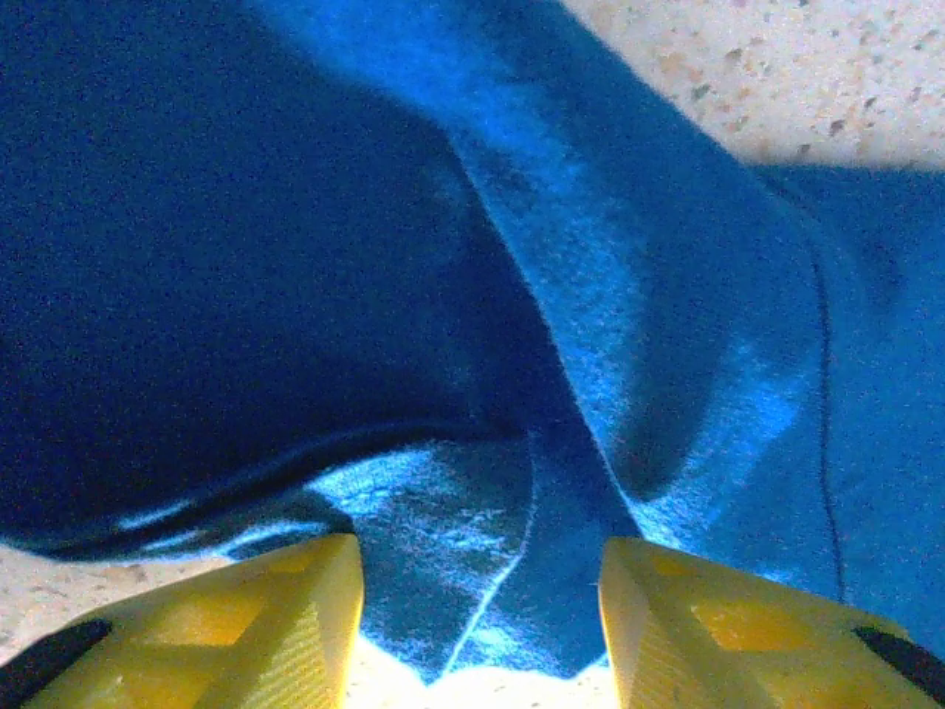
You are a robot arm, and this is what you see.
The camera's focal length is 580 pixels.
In the end effector frame, the vertical misalignment between the approach axis and the t-shirt near [591, 296] is 0.041 m up.
To bring the tool in line with the t-shirt near [591, 296], nudge it right.
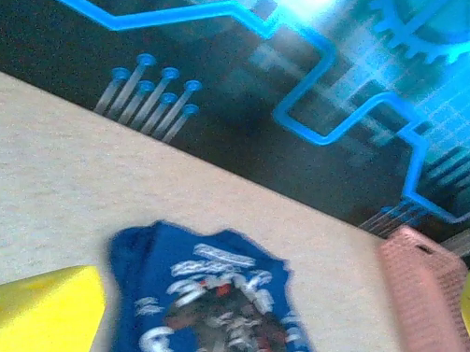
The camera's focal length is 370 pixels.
In the end effector frame, the vertical misalignment between the approach axis and the t-shirt near [211, 308] is 0.275 m down.
To bring the tool in line with the t-shirt near [211, 308], nudge it left.
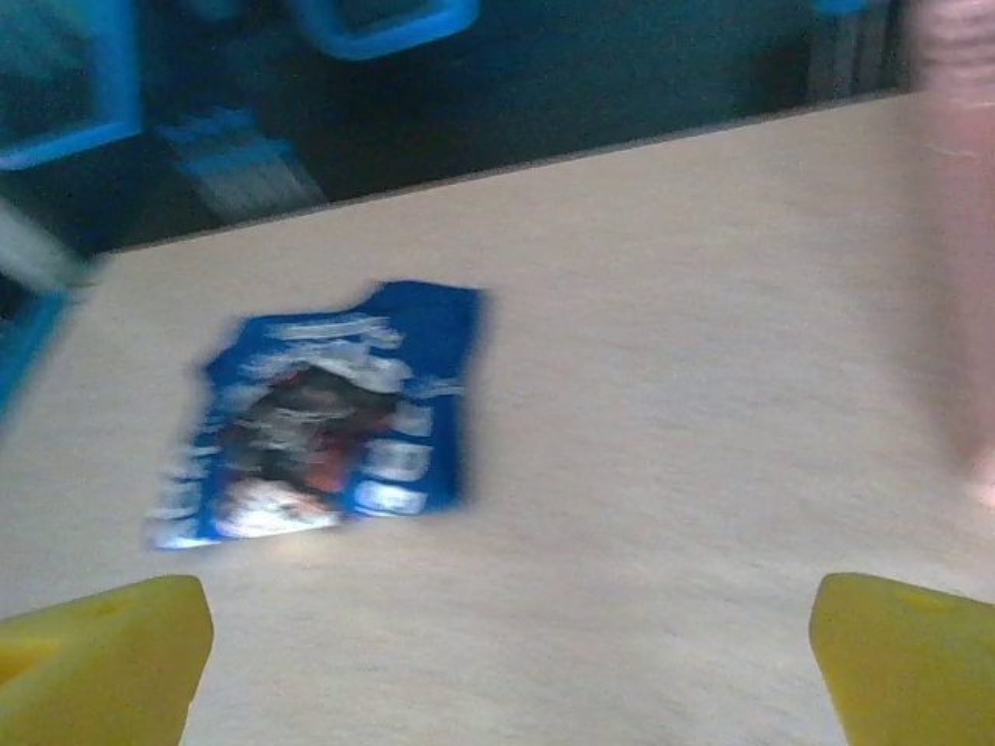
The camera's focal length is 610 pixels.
To bring the tool in line with the t-shirt near [327, 417], nudge it left.
